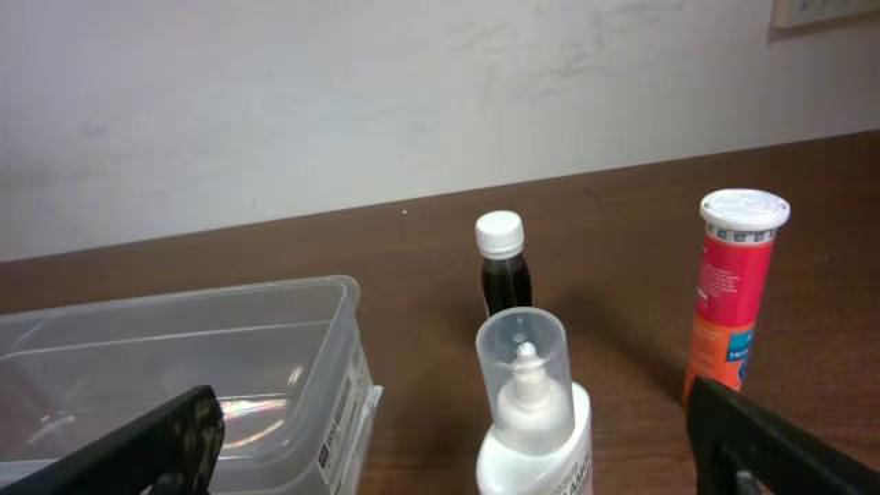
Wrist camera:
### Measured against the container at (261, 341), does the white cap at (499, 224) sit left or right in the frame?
Right.

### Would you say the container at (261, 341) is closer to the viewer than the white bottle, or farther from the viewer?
Farther.

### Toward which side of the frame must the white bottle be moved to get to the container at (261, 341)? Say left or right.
Left.

